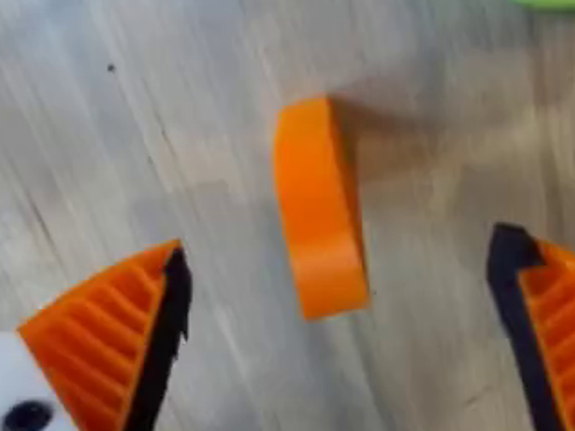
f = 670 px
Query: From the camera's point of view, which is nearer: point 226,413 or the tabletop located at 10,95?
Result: The tabletop located at 10,95
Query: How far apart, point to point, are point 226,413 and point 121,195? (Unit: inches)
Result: 4.5 inches
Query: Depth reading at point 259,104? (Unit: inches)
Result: 10.1 inches
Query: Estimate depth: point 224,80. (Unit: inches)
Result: 9.9 inches
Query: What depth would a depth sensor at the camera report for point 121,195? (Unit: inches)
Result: 10.7 inches
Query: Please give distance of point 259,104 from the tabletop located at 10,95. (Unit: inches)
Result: 3.6 inches
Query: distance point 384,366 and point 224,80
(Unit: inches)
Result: 5.7 inches
